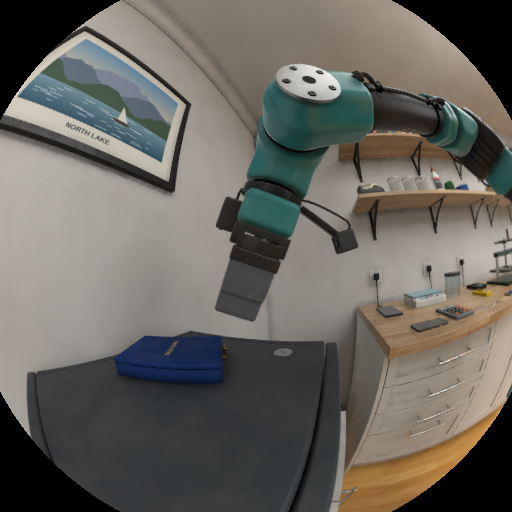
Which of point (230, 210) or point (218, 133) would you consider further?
point (218, 133)

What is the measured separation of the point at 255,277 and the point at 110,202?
0.382 m

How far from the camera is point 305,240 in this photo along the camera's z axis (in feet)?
3.540

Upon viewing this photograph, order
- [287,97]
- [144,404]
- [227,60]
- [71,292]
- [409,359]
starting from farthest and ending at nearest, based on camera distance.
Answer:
[227,60] → [409,359] → [71,292] → [144,404] → [287,97]

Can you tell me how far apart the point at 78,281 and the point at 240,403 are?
347mm

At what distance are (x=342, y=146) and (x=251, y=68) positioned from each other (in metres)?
0.801

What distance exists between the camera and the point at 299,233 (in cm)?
109.7

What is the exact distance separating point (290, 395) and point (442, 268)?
1318 millimetres

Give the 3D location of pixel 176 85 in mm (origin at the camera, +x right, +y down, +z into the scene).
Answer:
(-338, -726, 430)

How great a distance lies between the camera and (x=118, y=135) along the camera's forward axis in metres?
0.265

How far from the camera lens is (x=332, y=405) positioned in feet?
0.394

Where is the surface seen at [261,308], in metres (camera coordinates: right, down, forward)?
(0.034, 0.324, 1.046)

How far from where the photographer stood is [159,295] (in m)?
0.402

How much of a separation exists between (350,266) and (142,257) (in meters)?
1.041

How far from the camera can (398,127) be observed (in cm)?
10.7

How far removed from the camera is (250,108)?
1041 mm

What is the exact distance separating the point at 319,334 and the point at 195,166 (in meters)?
1.138

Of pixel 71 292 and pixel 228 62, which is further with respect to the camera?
pixel 228 62

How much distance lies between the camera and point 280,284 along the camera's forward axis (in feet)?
3.678

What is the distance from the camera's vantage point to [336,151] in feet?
3.344

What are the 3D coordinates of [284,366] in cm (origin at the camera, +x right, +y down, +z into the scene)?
(4.2, 16.3, 22.0)

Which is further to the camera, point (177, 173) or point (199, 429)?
point (177, 173)

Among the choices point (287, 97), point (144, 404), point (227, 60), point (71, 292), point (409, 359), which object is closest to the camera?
point (287, 97)
